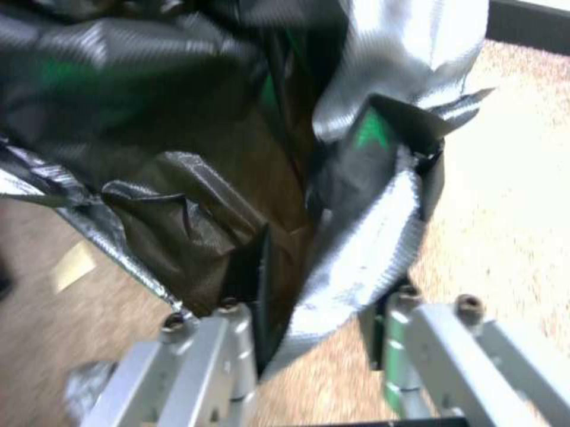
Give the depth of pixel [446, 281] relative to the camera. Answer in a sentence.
Its depth is about 33.9 centimetres.

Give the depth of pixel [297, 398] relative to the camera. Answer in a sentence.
Its depth is about 29.0 centimetres.

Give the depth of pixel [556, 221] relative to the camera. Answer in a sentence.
Its depth is about 36.8 centimetres.

